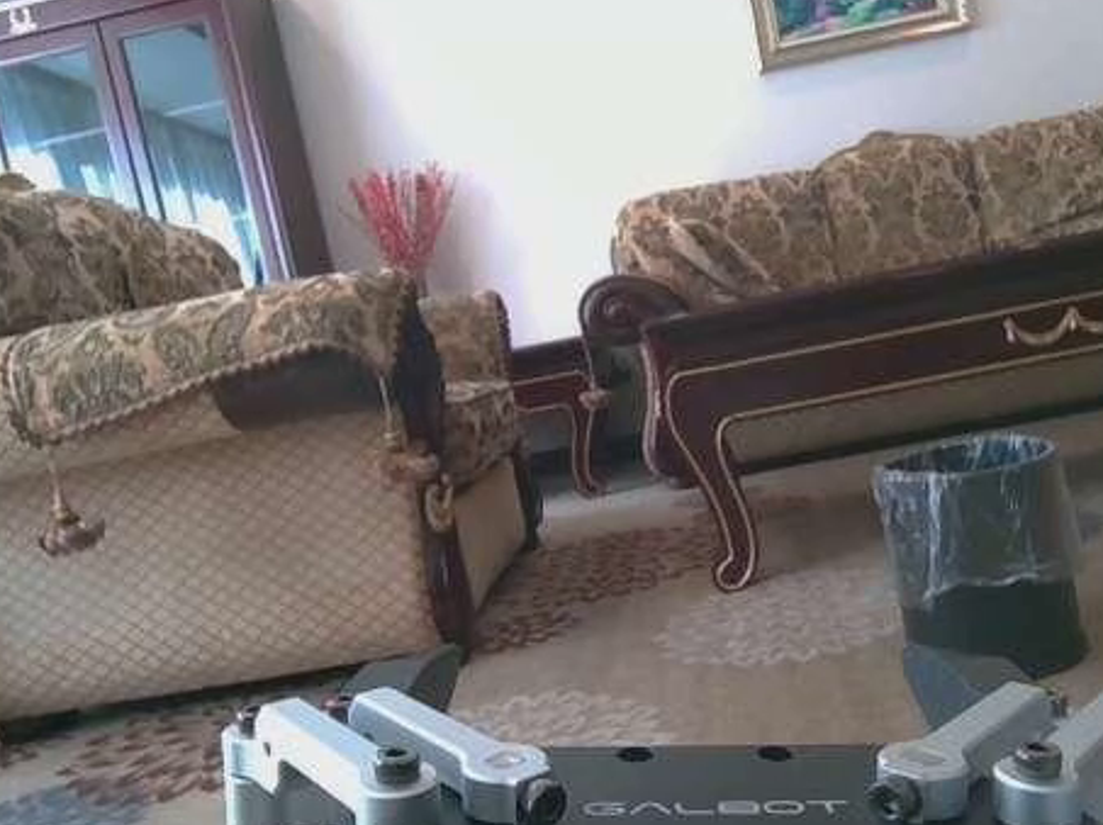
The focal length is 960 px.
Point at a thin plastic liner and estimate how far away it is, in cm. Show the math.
Position in the image: (975, 509)
Edge pixels: (887, 534), (1066, 499)
Size in the image = √((1066 − 887)² + (534 − 499)²) = 182 px
True size ≈ 21.1 cm
Depth = focal length × true size / size in the image = 960 × 21.1 / 182 = 111.3 cm
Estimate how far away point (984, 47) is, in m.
3.555
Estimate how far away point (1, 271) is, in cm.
153.4
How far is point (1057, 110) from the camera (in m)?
3.564
